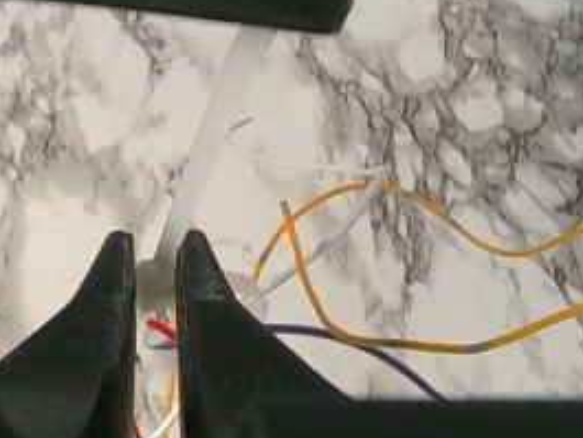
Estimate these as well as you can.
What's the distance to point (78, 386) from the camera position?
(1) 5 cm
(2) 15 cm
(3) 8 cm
(3)
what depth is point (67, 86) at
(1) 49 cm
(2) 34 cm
(1)
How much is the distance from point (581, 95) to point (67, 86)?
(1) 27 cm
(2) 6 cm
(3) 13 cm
(1)
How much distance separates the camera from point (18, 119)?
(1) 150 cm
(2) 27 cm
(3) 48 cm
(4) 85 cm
(3)
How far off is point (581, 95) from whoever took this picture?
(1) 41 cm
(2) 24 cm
(1)
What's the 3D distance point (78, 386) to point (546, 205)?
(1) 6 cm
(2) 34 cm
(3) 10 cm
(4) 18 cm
(2)
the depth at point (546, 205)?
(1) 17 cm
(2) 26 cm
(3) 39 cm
(3)
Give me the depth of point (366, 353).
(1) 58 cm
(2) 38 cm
(2)
